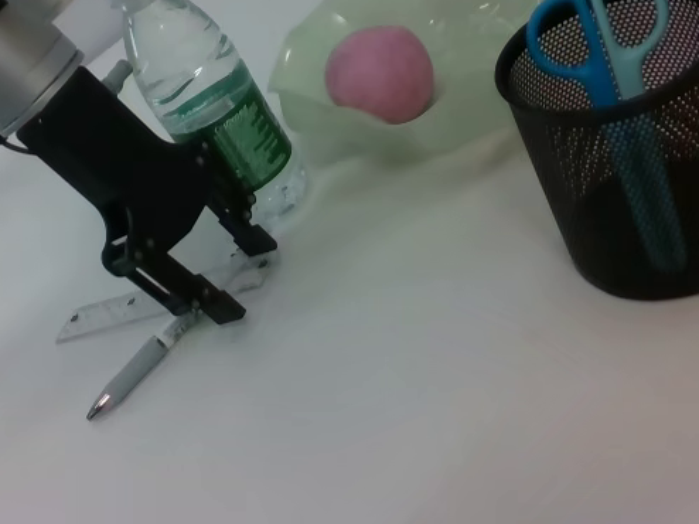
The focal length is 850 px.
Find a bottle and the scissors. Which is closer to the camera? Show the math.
Bottle: at (197, 85), depth ≈ 47.0 cm
Scissors: at (611, 81), depth ≈ 34.3 cm
Comparison: 34.3 < 47.0
Closer to the camera: scissors
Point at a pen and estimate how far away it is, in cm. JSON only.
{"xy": [156, 347], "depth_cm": 47.5}
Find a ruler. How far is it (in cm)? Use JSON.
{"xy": [241, 275], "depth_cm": 49.9}
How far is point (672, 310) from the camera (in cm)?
34.7
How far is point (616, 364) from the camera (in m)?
0.341
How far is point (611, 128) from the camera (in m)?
0.300
